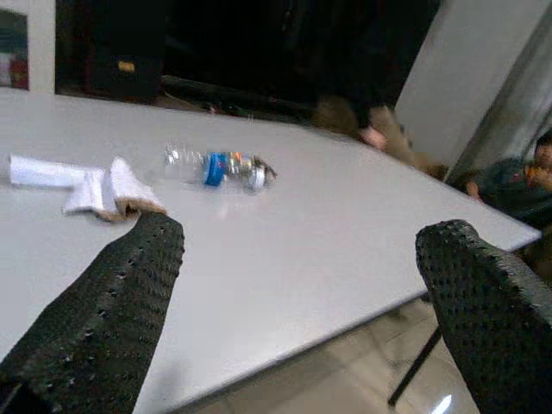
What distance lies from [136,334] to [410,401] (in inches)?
54.28

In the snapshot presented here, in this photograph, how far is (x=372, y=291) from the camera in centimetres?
38.9

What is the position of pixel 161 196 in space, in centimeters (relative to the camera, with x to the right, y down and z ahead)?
(-14.2, -0.9, 44.1)

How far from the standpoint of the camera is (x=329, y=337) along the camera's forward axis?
307 millimetres

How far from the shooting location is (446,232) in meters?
0.091

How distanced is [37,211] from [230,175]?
25.9 centimetres

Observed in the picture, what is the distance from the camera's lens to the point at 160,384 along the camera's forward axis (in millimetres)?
223

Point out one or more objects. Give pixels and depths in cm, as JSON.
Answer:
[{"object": "plastic bottle", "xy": [217, 168], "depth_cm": 49.9}]

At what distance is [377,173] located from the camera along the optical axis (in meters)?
0.849

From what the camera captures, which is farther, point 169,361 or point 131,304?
point 169,361

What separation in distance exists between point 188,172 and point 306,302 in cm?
26.3

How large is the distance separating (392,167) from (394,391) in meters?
0.783

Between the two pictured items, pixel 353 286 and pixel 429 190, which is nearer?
pixel 353 286

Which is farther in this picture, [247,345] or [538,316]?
[247,345]

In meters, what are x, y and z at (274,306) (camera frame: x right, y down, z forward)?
(0.000, 0.095, 0.321)

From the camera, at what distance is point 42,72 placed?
98.5 centimetres

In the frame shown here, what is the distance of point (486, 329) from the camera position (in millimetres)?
73

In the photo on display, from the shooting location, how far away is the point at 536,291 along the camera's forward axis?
6.6 centimetres
